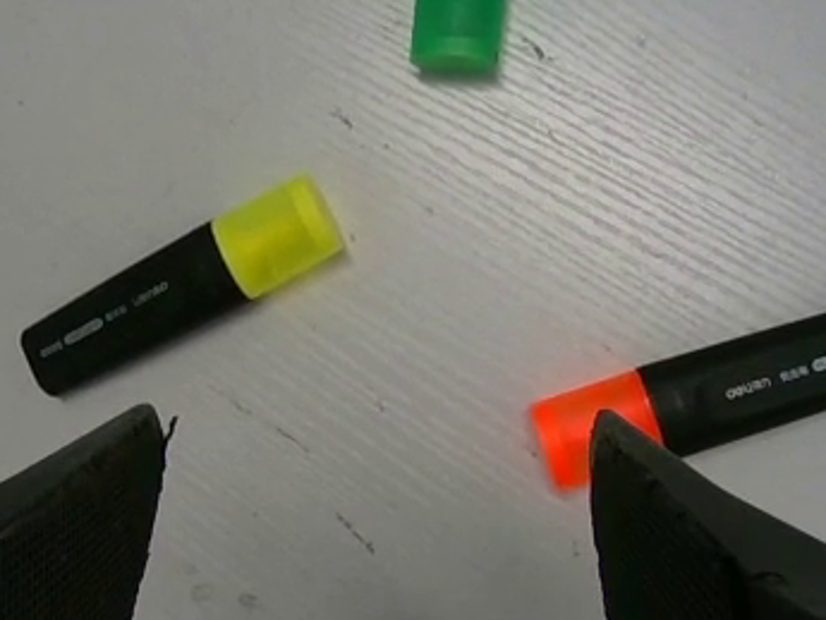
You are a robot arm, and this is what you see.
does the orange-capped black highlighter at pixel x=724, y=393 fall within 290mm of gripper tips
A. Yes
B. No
A. Yes
